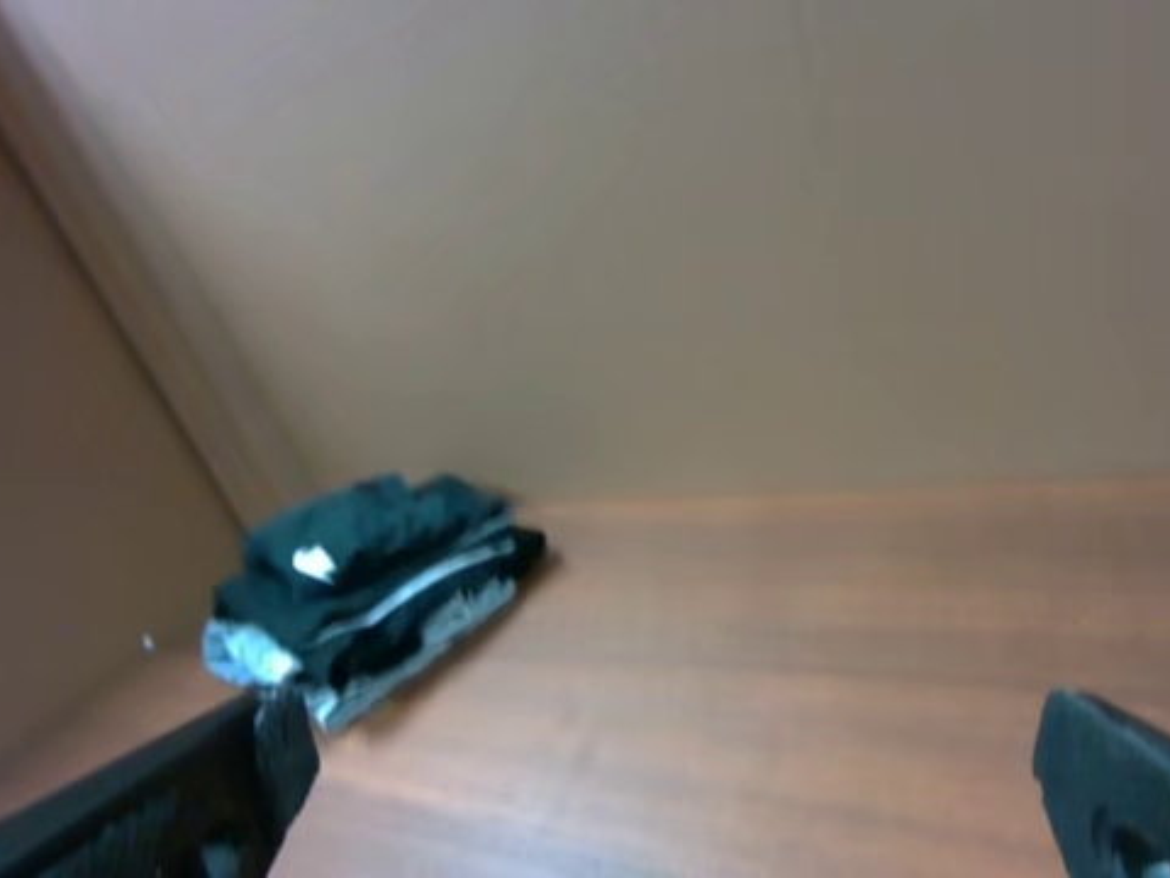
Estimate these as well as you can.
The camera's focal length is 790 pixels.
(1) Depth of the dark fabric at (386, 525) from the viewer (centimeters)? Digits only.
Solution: 71
